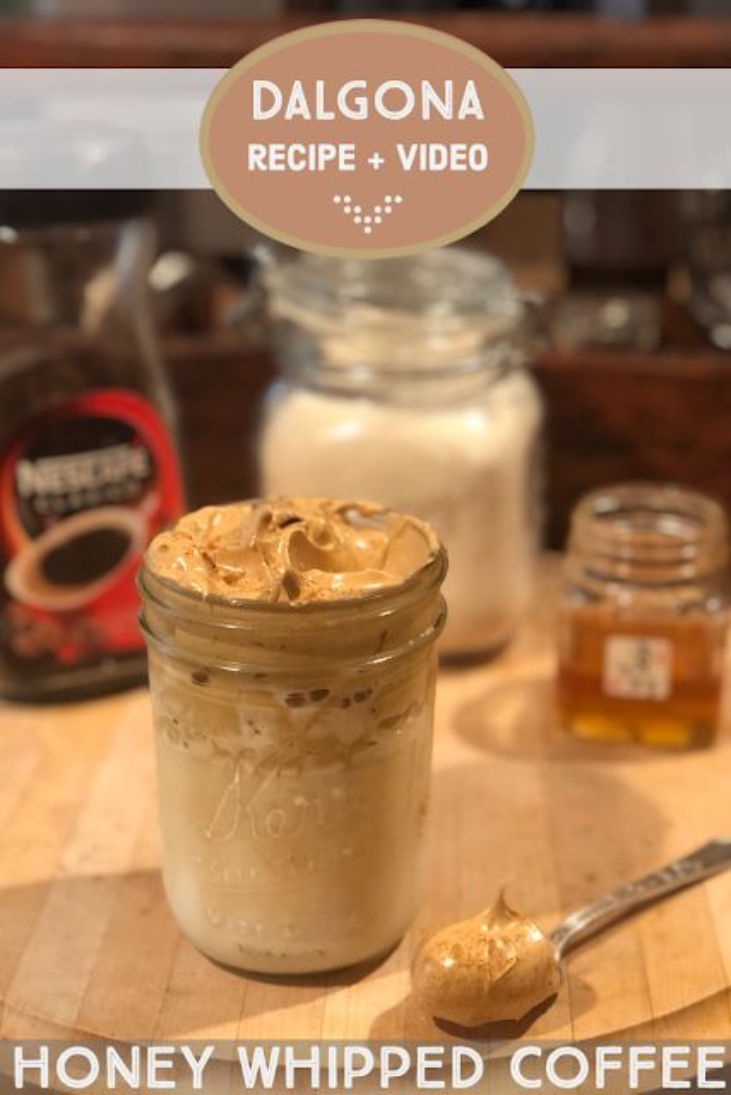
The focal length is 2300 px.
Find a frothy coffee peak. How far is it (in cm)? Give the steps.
Position in the image: (291, 550)
Opposite edges: (148, 553), (435, 546)
Apparent size = √((435 - 148)² + (553 - 546)²) = 287 px
Actual size ≈ 8.6 cm
Distance from the camera = focal length × actual size / apparent size = 2300 × 8.6 / 287 = 68.9 cm
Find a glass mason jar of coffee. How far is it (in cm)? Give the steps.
Position in the image: (291, 729)
Opposite edges: (291, 972), (295, 500)
Apparent size = √((295 - 291)² + (972 - 500)²) = 472 px
Actual size ≈ 14.0 cm
Distance from the camera = focal length × actual size / apparent size = 2300 × 14.0 / 472 = 68.2 cm
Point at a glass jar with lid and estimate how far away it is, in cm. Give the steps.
Position in the image: (413, 414)
Opposite edges: (327, 257), (519, 620)
Apparent size = √((519 - 327)² + (620 - 257)²) = 411 px
Actual size ≈ 16.0 cm
Distance from the camera = focal length × actual size / apparent size = 2300 × 16.0 / 411 = 89.5 cm
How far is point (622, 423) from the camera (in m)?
0.98
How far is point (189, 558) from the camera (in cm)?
68.1
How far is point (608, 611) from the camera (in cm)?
84.6
